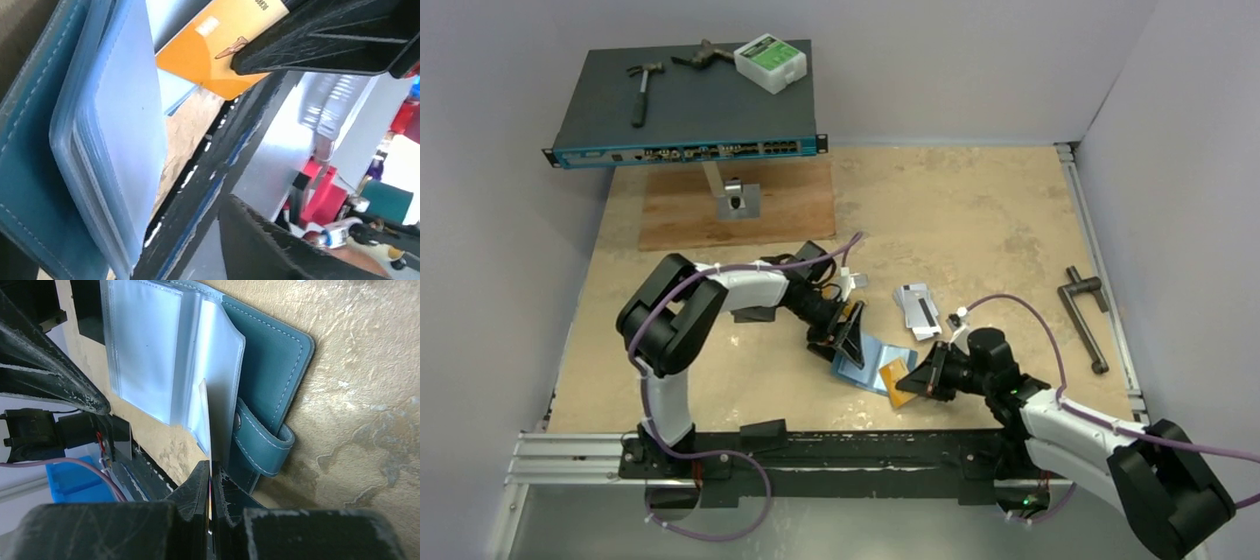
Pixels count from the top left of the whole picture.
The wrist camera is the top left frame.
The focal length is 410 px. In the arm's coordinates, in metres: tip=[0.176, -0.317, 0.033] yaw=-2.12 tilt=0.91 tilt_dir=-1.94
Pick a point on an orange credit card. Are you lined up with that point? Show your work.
Orange credit card: pixel (213, 45)
Spot straight below the gripper: (79, 167)
Offset right in the image ~ 0.074 m
Offset up in the image ~ 0.028 m
Image right, in the arm's axes = (cos(yaw), sin(yaw)) = (cos(-2.12), sin(-2.12)) = (-0.522, -0.853)
Image up, in the arm's axes = (-sin(yaw), cos(yaw)) = (0.853, -0.522)
Move = offset right * image right + offset up * image up = 0.074 * (-0.522, -0.853) + 0.028 * (0.853, -0.522) = (-0.015, -0.078) m
Target = tip + move = (0.176, -0.317) + (-0.015, -0.078) = (0.161, -0.395) m
Distance to move = sqrt((-0.015)**2 + (-0.078)**2) = 0.079 m
Lined up (within 0.02 m)? 0.079 >= 0.02, so no
